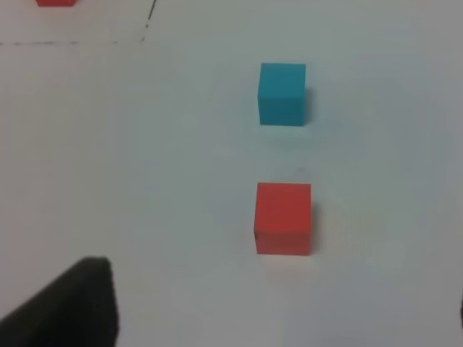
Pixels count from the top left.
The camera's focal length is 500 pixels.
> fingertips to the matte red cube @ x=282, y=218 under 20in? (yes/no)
yes
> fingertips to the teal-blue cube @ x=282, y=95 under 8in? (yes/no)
no
